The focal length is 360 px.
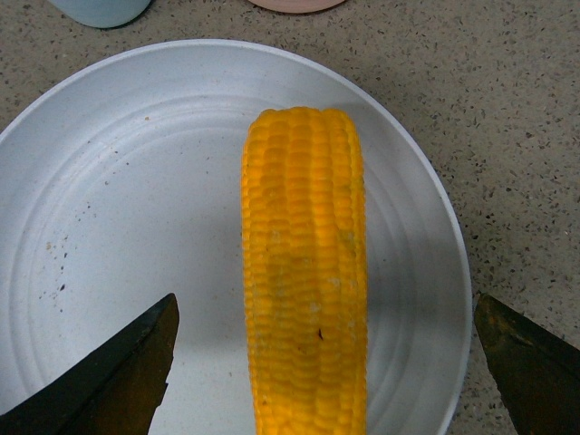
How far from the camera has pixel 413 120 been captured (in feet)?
0.590

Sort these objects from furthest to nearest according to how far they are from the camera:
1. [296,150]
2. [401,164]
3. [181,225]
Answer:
1. [181,225]
2. [401,164]
3. [296,150]

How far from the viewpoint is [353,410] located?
0.411ft

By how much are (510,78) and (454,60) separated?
29 millimetres

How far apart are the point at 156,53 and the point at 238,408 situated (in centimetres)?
16.3

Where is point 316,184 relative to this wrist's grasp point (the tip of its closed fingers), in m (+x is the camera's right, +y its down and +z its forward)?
(0.001, -0.035, 0.024)

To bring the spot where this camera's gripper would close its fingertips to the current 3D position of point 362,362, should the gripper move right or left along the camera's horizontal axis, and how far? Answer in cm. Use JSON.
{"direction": "right", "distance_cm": 1.8}

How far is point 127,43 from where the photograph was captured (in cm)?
19.0

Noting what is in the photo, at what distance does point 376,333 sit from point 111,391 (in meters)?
0.120

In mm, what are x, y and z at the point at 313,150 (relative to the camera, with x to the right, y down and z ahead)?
(8, -25, 126)

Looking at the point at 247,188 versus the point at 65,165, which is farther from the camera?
the point at 65,165

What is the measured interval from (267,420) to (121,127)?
0.475ft

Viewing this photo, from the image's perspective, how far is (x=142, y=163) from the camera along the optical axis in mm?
178

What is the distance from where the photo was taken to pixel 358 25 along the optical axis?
186 millimetres

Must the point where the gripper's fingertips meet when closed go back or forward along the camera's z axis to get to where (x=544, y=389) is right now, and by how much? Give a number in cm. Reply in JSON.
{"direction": "back", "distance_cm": 2.3}

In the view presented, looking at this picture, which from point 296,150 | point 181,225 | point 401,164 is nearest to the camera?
point 296,150

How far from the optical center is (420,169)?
14.8 cm

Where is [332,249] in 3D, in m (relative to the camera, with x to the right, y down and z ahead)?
(0.014, 0.010, 0.124)

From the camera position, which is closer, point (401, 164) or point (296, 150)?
point (296, 150)

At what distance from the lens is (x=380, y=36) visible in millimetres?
185

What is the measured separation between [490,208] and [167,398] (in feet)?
0.584

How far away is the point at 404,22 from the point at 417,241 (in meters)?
0.116

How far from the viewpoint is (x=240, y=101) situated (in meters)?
0.171

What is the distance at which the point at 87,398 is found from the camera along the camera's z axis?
0.206 ft

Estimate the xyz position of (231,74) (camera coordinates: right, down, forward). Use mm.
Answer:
(-27, -67, 163)

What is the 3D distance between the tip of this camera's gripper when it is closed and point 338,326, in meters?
0.027

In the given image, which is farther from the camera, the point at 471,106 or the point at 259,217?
the point at 471,106
